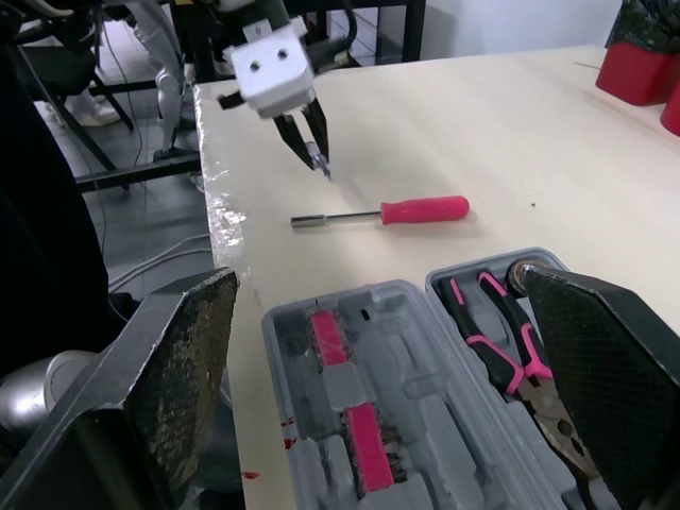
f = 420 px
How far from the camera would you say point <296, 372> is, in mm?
about 275 mm

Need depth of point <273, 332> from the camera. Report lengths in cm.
about 29 cm

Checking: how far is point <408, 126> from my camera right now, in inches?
about 21 in

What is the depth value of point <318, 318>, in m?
about 0.30 m

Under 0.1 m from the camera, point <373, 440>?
no

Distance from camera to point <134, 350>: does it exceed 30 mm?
yes

